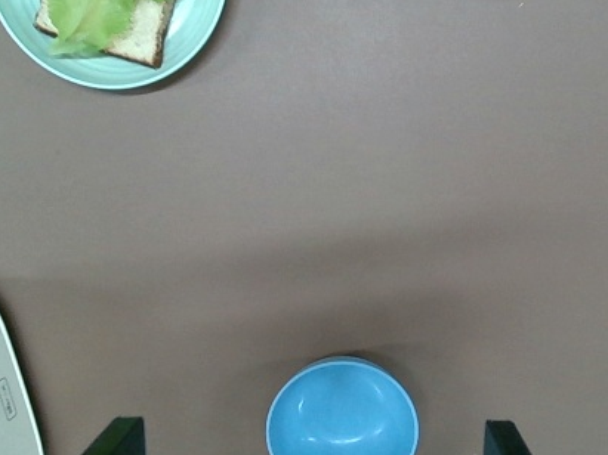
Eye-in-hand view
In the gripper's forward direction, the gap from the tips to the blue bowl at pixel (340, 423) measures 36.7 centimeters.
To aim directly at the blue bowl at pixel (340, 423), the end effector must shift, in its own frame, down.
